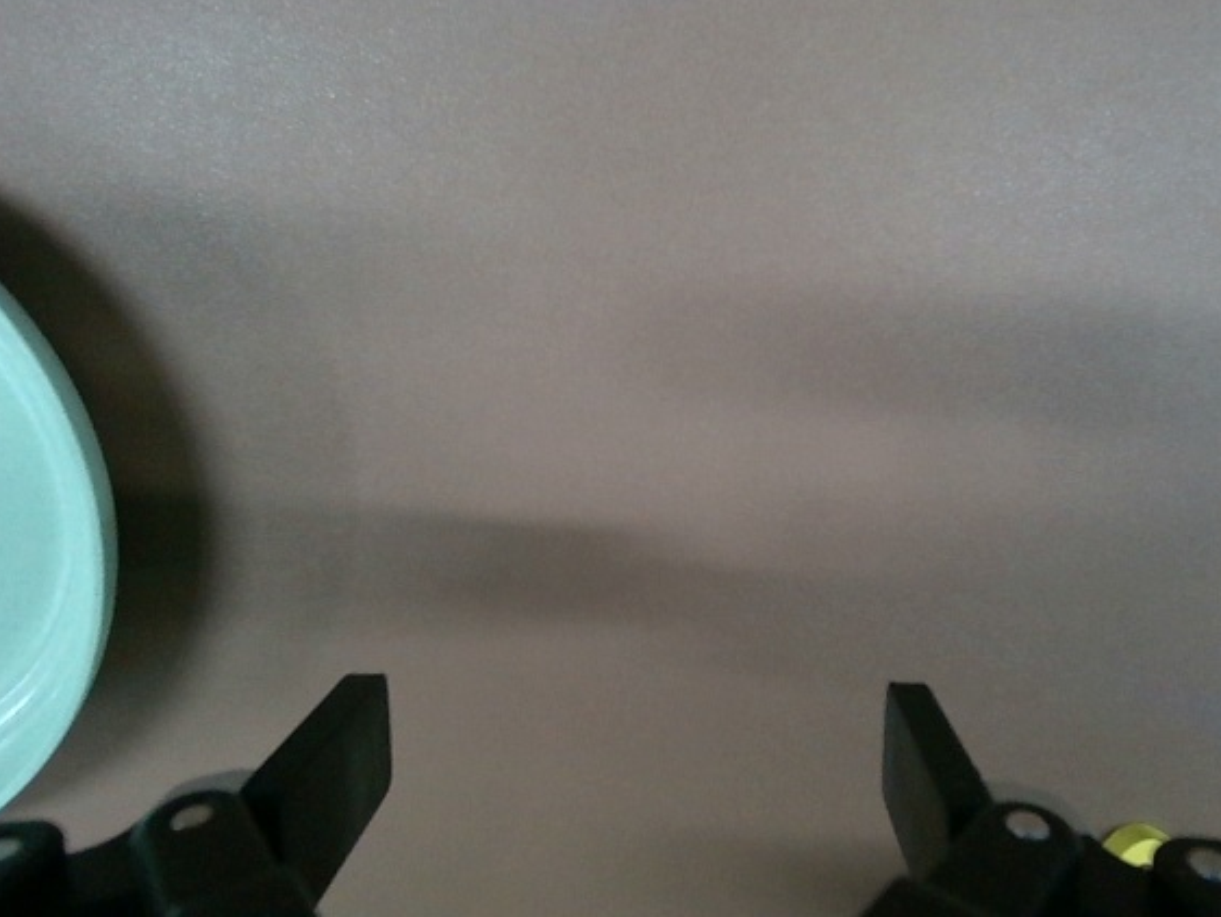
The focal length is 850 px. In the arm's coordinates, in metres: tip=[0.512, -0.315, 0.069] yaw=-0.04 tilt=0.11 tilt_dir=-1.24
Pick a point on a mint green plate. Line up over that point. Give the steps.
Mint green plate: at (24, 668)
Spot straight below the gripper: (643, 573)
Offset right in the picture ~ -0.170 m
Offset up in the picture ~ -0.020 m
Picture right, in the arm's axes = (cos(yaw), sin(yaw)) = (cos(-0.04), sin(-0.04)) = (0.999, -0.040)
Picture up, in the arm's axes = (-sin(yaw), cos(yaw)) = (0.040, 0.999)
Move = offset right * picture right + offset up * picture up = -0.170 * (0.999, -0.040) + (-0.020) * (0.040, 0.999) = (-0.171, -0.013) m
New position = tip + move = (0.512, -0.315) + (-0.171, -0.013) = (0.341, -0.328) m
Length of the move = sqrt((-0.171)**2 + (-0.013)**2) = 0.171 m
Lined up to begin with (within 0.02 m)? 0.171 >= 0.02, so no
